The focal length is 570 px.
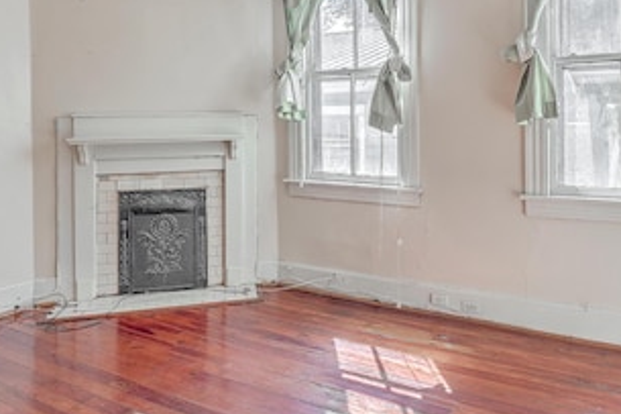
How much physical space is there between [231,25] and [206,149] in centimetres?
91

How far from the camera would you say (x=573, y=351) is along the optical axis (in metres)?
3.01

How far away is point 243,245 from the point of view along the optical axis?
4.24 meters

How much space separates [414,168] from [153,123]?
71.7 inches

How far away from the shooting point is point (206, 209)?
4223 millimetres

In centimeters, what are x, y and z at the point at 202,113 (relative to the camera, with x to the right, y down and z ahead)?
(-74, -68, 412)

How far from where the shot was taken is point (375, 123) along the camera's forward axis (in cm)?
361

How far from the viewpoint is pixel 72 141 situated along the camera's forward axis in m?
3.95

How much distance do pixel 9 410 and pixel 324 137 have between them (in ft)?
7.72

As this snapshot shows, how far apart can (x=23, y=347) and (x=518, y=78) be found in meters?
3.09

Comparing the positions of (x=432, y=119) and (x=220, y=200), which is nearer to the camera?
(x=432, y=119)

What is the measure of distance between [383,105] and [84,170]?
6.67 feet

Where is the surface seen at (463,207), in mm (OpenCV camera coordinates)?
(941, -9, 3460)

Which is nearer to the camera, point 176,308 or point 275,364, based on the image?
point 275,364

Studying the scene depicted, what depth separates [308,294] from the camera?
4188 mm

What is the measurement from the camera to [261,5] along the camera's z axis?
4.14 meters

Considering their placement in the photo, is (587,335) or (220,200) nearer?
(587,335)

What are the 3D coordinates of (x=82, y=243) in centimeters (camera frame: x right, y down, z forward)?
(-148, 20, 410)

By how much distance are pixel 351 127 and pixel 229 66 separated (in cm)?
100

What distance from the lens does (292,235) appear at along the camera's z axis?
4.34 meters

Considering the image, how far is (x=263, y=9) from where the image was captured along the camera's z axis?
4152 millimetres
